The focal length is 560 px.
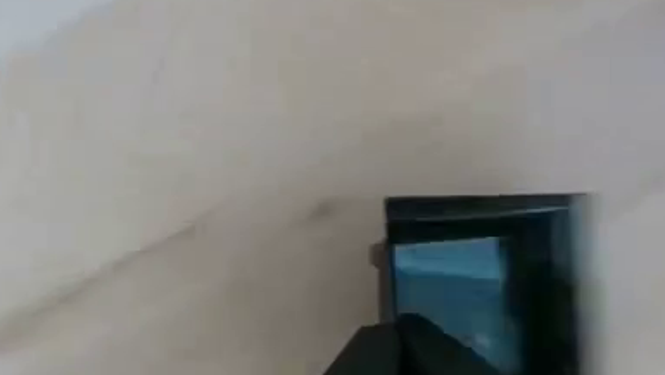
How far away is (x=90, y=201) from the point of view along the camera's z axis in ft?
0.376

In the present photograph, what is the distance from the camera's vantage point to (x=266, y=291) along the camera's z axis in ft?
0.395

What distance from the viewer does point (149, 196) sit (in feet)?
0.384

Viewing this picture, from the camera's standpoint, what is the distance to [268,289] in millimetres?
120

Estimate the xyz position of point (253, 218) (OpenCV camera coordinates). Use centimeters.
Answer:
(-1.7, 0.7, 12.1)

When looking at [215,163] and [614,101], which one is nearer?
[215,163]

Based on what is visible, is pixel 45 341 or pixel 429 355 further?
pixel 45 341

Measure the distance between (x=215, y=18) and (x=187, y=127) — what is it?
2.4 cm

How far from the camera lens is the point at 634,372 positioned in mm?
139

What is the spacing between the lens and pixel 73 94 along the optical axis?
11.6 centimetres

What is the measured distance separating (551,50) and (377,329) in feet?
0.285

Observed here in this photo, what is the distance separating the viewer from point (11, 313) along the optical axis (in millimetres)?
109

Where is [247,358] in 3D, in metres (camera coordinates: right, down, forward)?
(-0.018, 0.037, 0.118)

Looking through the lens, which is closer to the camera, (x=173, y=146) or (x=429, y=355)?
(x=429, y=355)

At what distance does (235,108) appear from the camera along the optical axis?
12.3 cm

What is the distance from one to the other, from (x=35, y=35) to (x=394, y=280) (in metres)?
0.089

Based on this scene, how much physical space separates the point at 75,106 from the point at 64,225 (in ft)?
0.080

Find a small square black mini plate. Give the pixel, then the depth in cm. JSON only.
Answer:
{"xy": [506, 292], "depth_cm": 12.3}
